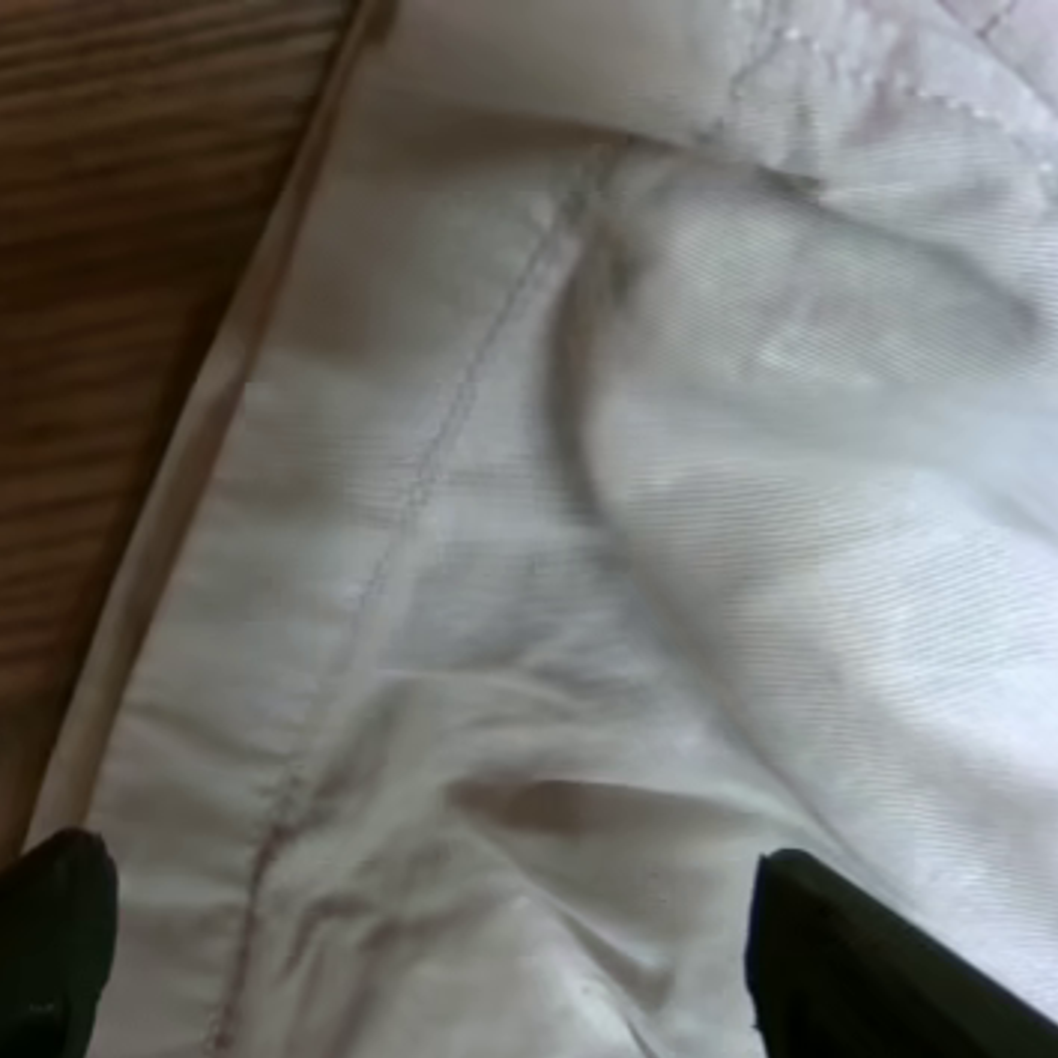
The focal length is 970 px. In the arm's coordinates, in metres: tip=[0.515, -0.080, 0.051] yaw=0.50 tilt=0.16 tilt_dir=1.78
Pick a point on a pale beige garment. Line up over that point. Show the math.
Pale beige garment: pixel (799, 509)
Spot straight below the gripper: (418, 652)
Offset right in the picture ≈ 0.057 m
Offset up in the picture ≈ 0.023 m
Picture right, in the arm's axes = (cos(yaw), sin(yaw)) = (cos(0.50), sin(0.50)) = (0.878, 0.479)
Picture up, in the arm's axes = (-sin(yaw), cos(yaw)) = (-0.479, 0.878)
Move = offset right × picture right + offset up × picture up = 0.057 × (0.878, 0.479) + 0.023 × (-0.479, 0.878) = (0.039, 0.047) m
Target = tip + move = (0.515, -0.080) + (0.039, 0.047) = (0.554, -0.033) m
Distance to move = √(0.039² + 0.047²) = 0.061 m
Lined up before the move (within 0.02 m)? 0.061 ≥ 0.02, so no
